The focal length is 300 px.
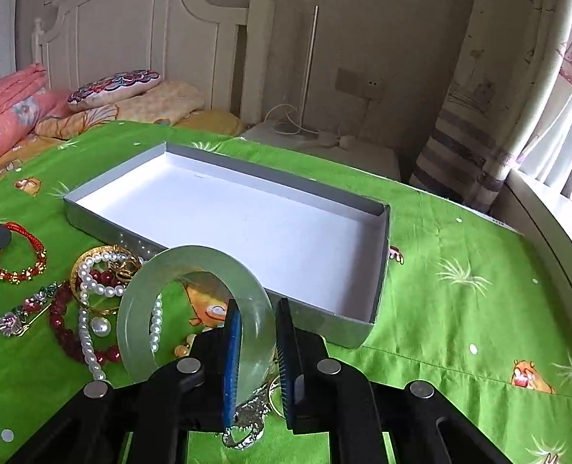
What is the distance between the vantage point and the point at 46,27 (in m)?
1.047

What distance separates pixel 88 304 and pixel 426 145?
86.0 centimetres

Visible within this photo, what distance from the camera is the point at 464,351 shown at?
0.678 feet

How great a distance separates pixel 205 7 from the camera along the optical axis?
2.920ft

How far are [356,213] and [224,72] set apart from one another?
0.977 m

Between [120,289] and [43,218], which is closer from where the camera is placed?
[120,289]

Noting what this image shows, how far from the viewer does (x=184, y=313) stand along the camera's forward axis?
0.204 meters

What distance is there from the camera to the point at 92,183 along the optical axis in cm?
26.9

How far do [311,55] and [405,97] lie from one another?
36.6 centimetres

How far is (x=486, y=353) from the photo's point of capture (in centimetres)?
20.7

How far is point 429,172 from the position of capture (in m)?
0.750

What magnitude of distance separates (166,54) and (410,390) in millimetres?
1357

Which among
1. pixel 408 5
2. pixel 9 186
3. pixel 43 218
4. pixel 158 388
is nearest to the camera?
pixel 158 388

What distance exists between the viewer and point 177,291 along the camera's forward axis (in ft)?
0.717

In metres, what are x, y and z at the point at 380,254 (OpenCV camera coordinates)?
(0.085, 0.020, 0.261)

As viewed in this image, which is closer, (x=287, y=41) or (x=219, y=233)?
(x=219, y=233)

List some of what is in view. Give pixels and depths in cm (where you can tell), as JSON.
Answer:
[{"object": "pale green jade bangle", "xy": [154, 274]}, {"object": "silver ornament", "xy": [249, 420]}, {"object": "white headboard", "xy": [139, 21], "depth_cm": 96.4}, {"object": "white floor", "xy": [378, 264]}, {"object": "curtain", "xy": [514, 60]}]

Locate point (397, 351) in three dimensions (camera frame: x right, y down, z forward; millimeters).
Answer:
(85, 89, 203)
